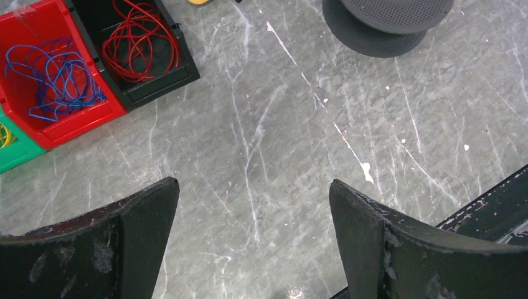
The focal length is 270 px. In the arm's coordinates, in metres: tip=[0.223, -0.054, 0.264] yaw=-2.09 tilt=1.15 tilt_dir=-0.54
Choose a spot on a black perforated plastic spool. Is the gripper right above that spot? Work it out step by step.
Black perforated plastic spool: at (377, 43)
Going straight down, the gripper lands at: (250, 207)
Offset right in the image ≈ 0.211 m
Offset up in the image ≈ 0.277 m
Image right, in the arm's axes = (cos(yaw), sin(yaw)) = (cos(-2.09), sin(-2.09)) = (-0.496, -0.868)
Image up, in the arm's axes = (-sin(yaw), cos(yaw)) = (0.868, -0.496)
Move = offset right × image right + offset up × image up = 0.211 × (-0.496, -0.868) + 0.277 × (0.868, -0.496) = (0.136, -0.321) m
Goal = tip + move = (0.223, -0.054) + (0.136, -0.321) = (0.359, -0.375) m
Length of the move = √(0.136² + (-0.321)²) = 0.349 m
Lined up (within 0.02 m)? 0.349 ≥ 0.02, so no
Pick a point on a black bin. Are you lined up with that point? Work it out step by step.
Black bin: at (98, 18)
Going straight down, the gripper lands at: (250, 207)
Offset right in the image ≈ -0.248 m
Offset up in the image ≈ 0.287 m
Image right, in the arm's axes = (cos(yaw), sin(yaw)) = (cos(-2.09), sin(-2.09)) = (-0.496, -0.868)
Image up, in the arm's axes = (-sin(yaw), cos(yaw)) = (0.868, -0.496)
Move = offset right × image right + offset up × image up = -0.248 × (-0.496, -0.868) + 0.287 × (0.868, -0.496) = (0.372, 0.073) m
Goal = tip + move = (0.223, -0.054) + (0.372, 0.073) = (0.595, 0.019) m
Length of the move = √(0.372² + 0.073²) = 0.379 m
Lined up (within 0.02 m)? 0.379 ≥ 0.02, so no
